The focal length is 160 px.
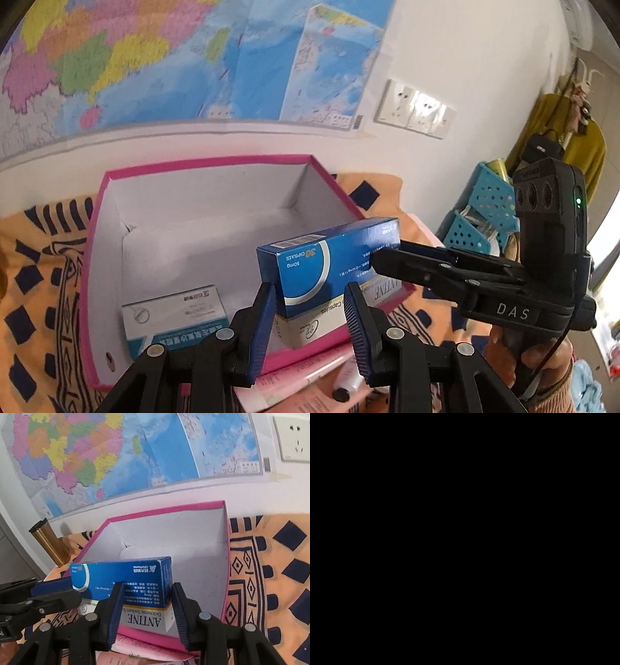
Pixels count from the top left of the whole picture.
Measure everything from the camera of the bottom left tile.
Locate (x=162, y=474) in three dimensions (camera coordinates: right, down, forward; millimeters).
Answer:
(17, -138, 316)

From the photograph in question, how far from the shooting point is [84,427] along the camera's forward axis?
28.7cm

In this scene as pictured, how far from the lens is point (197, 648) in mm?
63

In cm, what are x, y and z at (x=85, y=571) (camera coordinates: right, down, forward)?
(-6.8, 3.1, 14.0)

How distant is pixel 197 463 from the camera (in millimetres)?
273

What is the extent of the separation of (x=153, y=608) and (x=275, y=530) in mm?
293

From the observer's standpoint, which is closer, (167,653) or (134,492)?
(167,653)

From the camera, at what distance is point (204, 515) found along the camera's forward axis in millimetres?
296

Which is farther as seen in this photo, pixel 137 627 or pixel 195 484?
pixel 195 484

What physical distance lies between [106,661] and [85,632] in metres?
0.192

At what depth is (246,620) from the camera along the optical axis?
0.608 feet

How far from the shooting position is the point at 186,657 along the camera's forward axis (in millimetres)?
156

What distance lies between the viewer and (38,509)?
622 millimetres

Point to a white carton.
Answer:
(145, 618)

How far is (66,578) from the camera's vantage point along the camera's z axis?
153 millimetres

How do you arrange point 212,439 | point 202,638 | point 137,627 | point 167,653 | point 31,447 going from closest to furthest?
1. point 202,638
2. point 137,627
3. point 167,653
4. point 212,439
5. point 31,447

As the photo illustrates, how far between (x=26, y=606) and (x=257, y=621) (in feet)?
0.941

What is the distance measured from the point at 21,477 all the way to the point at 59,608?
0.794 metres

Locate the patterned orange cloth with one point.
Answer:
(293,591)
